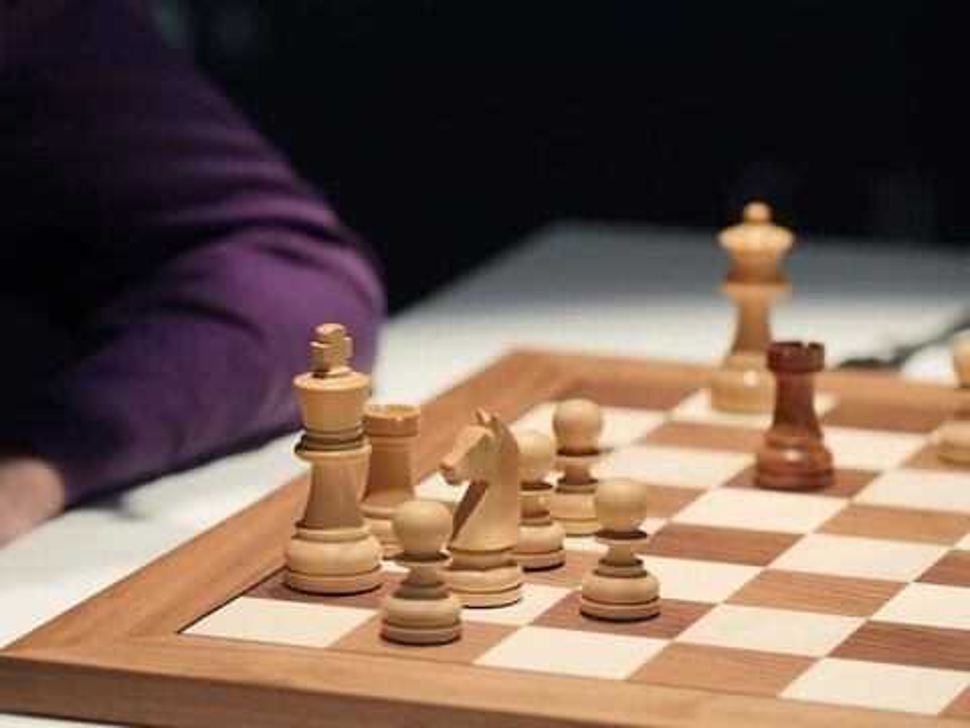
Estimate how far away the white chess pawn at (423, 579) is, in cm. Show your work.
Edge pixels: (421, 499), (421, 645)
True size ~ 4.8 cm
Size in pixels = 645 - 499 = 146 px
Focal length ~ 3550 px
Distance from the camera = focal length * true size / size in pixels = 3550 * 4.8 / 146 = 116.7 cm
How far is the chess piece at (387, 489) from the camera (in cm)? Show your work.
Edge pixels: (392, 403), (389, 557)
True size ~ 5.7 cm
Size in pixels = sqrt((392 - 389)**2 + (557 - 403)**2) = 154 px
Distance from the camera = focal length * true size / size in pixels = 3550 * 5.7 / 154 = 131.4 cm
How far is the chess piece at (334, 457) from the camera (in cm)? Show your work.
Edge pixels: (332, 323), (332, 595)
True size ~ 9.6 cm
Size in pixels = 595 - 323 = 272 px
Distance from the camera = focal length * true size / size in pixels = 3550 * 9.6 / 272 = 125.3 cm
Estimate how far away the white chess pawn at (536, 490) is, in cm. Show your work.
Edge pixels: (540, 430), (539, 570)
True size ~ 5.0 cm
Size in pixels = sqrt((540 - 539)**2 + (570 - 430)**2) = 140 px
Distance from the camera = focal length * true size / size in pixels = 3550 * 5.0 / 140 = 126.8 cm
